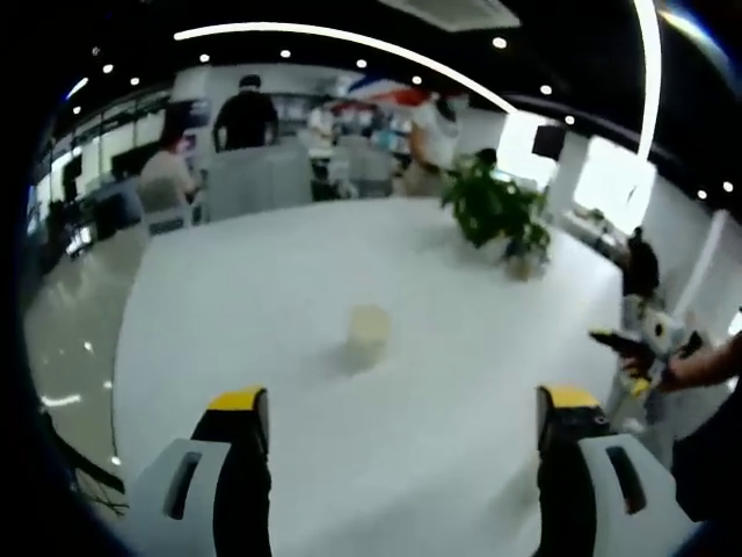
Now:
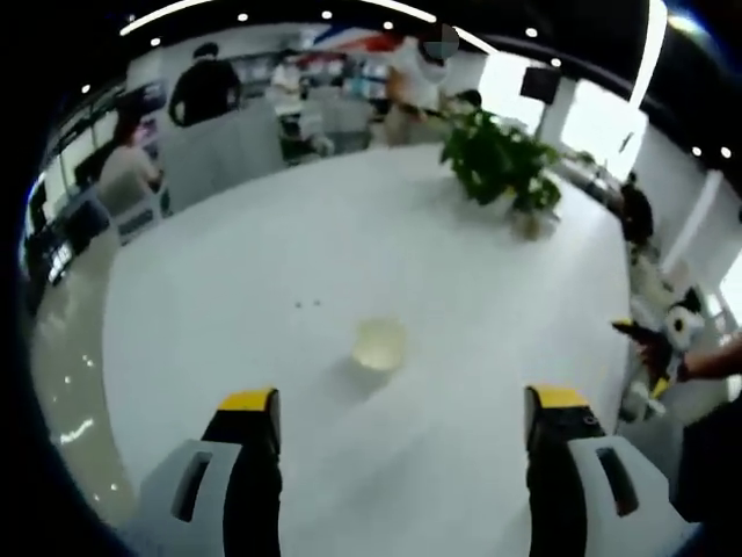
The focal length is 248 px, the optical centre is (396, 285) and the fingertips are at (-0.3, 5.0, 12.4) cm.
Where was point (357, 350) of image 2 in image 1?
[349, 340]
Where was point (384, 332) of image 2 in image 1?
[373, 321]
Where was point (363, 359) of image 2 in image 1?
[354, 347]
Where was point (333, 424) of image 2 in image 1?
[321, 398]
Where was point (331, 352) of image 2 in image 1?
[326, 345]
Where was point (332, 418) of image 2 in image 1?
[321, 393]
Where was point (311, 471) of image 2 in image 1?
[299, 445]
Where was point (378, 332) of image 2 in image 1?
[368, 321]
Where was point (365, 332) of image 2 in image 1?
[357, 320]
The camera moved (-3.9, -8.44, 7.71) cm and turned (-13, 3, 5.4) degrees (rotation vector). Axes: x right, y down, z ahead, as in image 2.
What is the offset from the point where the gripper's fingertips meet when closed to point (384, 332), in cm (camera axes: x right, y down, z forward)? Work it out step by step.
Same point in image 1: (373, 321)
Lens distortion: small
Corrected for the turn = (373, 321) rotated by (13, -3, -5.4) degrees = (361, 267)
Parallax in y = 267 - 332 = -65 px
Pixels from centre = 267 - 285 = -18 px
Depth = (focal length * move down - pixels from centre * move ahead) / parallax = (248 * (-8.44) - (-18) * 7.71) / (-65) = (-2093.12 - (-138.78)) / (-65) = -1954.34 / (-65) = 30.1 cm
Right of the camera = (x - centre x) * depth / focal length = (384 - 396) * 30.1 / 248 = -1.5 cm
Down from the camera = (y - centre y) * depth / focal length = (332 - 285) * 30.1 / 248 = 5.7 cm
Offset = (right, down, depth) - fingertips = (-1.5, 5.7, 30.1) - (-0.3, 5.0, 12.4) = (-1.2, 0.7, 17.7) cm
Is that point where the fingertips would close? no
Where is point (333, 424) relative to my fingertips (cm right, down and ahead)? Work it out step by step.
Same point in image 1: (321, 398)
Lens distortion: too large to triangulate
Depth: about 27.6 cm
Right of the camera: about -8.2 cm
Down from the camera: about 17.9 cm
Offset = (right, down, depth) - fingertips = (-8.2, 17.9, 27.6) - (-0.3, 5.0, 12.4) = (-7.9, 12.9, 15.2) cm
Is that point where the fingertips would close? no
